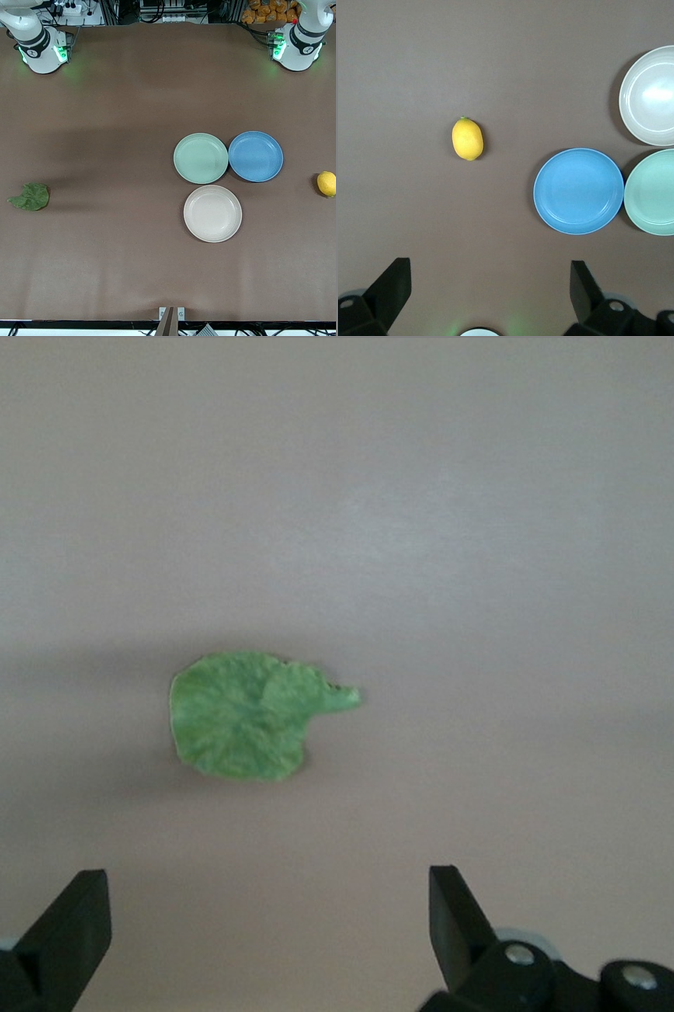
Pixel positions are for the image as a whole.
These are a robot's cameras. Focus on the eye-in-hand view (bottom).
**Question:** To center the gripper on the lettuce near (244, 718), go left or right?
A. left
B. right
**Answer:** A.

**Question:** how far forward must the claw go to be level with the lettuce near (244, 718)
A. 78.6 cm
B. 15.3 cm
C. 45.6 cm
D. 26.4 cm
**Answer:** D.

